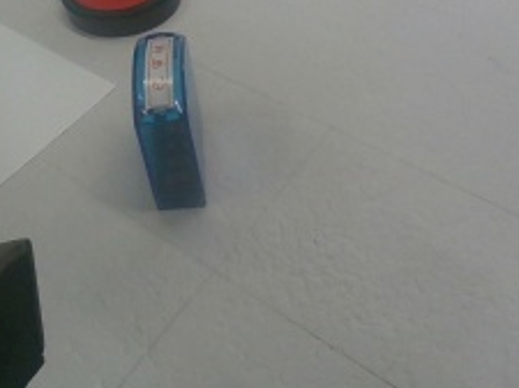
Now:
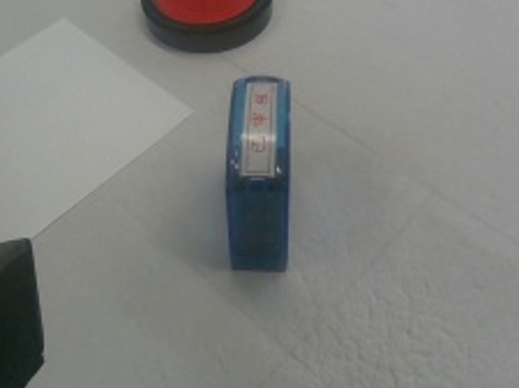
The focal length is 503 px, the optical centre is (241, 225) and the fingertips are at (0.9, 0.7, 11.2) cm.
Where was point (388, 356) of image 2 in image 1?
[298, 263]
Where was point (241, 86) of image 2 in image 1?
[142, 43]
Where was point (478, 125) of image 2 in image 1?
[365, 72]
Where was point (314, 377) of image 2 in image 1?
[236, 288]
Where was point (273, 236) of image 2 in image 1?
[188, 176]
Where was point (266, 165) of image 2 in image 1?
[166, 99]
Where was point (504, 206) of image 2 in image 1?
[391, 134]
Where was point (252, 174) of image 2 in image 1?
[154, 107]
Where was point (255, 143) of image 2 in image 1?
[156, 83]
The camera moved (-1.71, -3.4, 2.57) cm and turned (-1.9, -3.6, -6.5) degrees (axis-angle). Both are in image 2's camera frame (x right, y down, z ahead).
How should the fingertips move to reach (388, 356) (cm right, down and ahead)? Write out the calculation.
Same point in image 1: (298, 263)
Lens distortion: small
Without the rotation = (298, 263) rotated by (1.9, 3.6, 6.5) degrees = (326, 255)
Disparity in y = 255 - 356 = -101 px
Pixels from centre = 255 - 225 = 30 px
Depth = (focal length × move down - pixels from centre × move ahead) / disparity = (503 × (-3.4) - 30 × 2.57) / (-101) = (-1710.2 - 77.1) / (-101) = -1787.3 / (-101) = 17.7 cm
Right of the camera = (x - centre x) × depth / focal length = (388 - 241) × 17.7 / 503 = 5.2 cm
Down from the camera = (y - centre y) × depth / focal length = (356 - 225) × 17.7 / 503 = 4.6 cm
Offset = (right, down, depth) - fingertips = (5.2, 4.6, 17.7) - (0.9, 0.7, 11.2) = (4.3, 3.9, 6.5) cm
Would closing now pinch that exact spot? no
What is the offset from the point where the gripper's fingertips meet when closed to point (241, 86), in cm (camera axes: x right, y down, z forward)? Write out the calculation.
Same point in image 1: (142, 43)
Lens distortion: small
Without the rotation = (142, 43) rotated by (1.9, 3.6, 6.5) degrees = (196, 17)
Disparity in y = 17 - 86 = -69 px
Pixels from centre = 17 - 225 = -208 px
Depth = (focal length × move down - pixels from centre × move ahead) / disparity = (503 × (-3.4) - (-208) × 2.57) / (-69) = (-1710.2 - (-534.56)) / (-69) = -1175.64 / (-69) = 17.0 cm
Right of the camera = (x - centre x) × depth / focal length = (241 - 241) × 17.0 / 503 = 0.0 cm
Down from the camera = (y - centre y) × depth / focal length = (86 - 225) × 17.0 / 503 = -4.7 cm
Offset = (right, down, depth) - fingertips = (0.0, -4.7, 17.0) - (0.9, 0.7, 11.2) = (-0.9, -5.4, 5.8) cm
Would closing now pinch that exact spot? no
